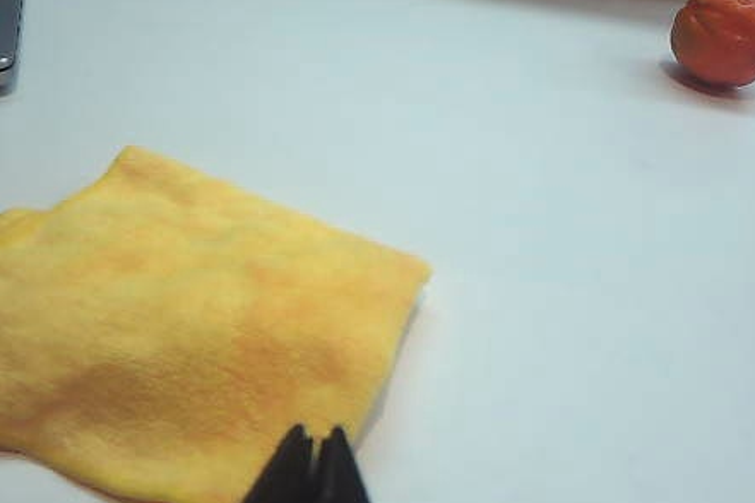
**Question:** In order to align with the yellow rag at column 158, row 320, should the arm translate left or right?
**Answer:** Left

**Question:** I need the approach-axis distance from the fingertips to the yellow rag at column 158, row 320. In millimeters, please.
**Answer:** 133 millimeters

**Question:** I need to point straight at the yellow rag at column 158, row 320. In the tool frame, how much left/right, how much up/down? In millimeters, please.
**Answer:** Left by 73 millimeters, down by 104 millimeters

